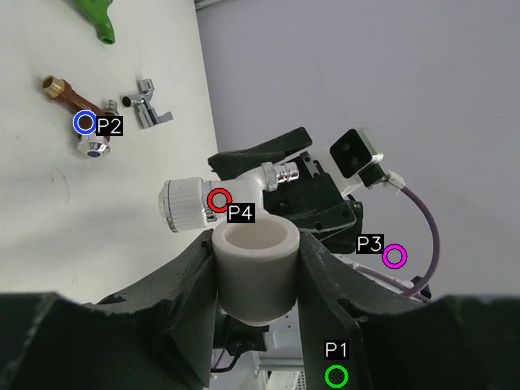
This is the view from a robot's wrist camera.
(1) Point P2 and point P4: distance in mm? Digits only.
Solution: 268
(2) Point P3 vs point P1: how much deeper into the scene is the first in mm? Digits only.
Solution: 735
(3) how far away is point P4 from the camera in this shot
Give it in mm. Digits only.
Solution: 241
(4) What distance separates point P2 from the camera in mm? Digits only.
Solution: 400
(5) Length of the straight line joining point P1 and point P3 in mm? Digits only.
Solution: 809
